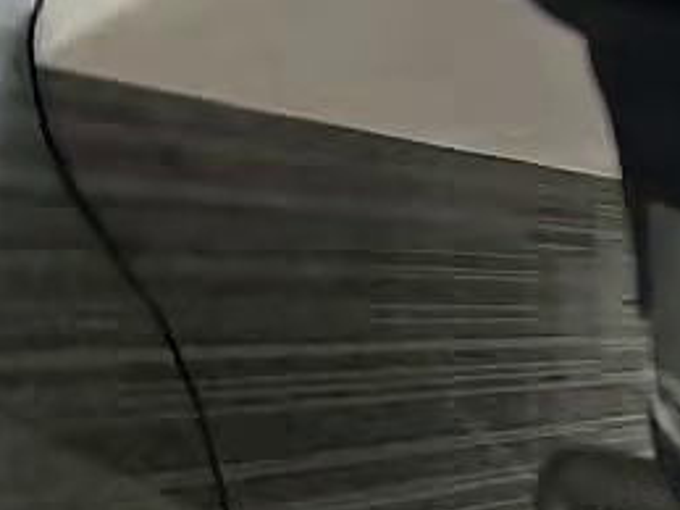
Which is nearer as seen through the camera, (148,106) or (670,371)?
(670,371)

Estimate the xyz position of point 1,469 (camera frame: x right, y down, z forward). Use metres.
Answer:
(-0.264, 0.165, 0.649)

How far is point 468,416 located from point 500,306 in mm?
138

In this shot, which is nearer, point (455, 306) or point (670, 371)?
point (670, 371)

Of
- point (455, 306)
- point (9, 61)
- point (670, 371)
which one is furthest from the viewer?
point (455, 306)

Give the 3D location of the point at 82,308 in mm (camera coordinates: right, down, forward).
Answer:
(-216, 44, 685)

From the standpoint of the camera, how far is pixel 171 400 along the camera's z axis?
739 mm

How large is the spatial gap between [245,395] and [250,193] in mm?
191

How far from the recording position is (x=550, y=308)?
42.46 inches

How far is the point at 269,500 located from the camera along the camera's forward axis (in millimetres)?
806

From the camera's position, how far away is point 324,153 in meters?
0.848

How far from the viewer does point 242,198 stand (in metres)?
0.785

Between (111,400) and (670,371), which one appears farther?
(111,400)

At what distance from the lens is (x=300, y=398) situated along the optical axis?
83.0 centimetres

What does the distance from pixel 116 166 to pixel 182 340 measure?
0.167 metres

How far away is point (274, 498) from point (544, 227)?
49.7 centimetres

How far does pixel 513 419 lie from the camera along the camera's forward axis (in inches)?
40.68

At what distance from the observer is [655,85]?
0.228 feet

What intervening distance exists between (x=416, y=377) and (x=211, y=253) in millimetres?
295

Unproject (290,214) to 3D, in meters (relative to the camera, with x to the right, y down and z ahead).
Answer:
(-0.051, -0.042, 0.820)

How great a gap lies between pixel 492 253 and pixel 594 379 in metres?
0.256

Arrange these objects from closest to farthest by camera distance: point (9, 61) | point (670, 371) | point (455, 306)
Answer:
point (670, 371) → point (9, 61) → point (455, 306)

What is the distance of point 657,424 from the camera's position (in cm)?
10.7
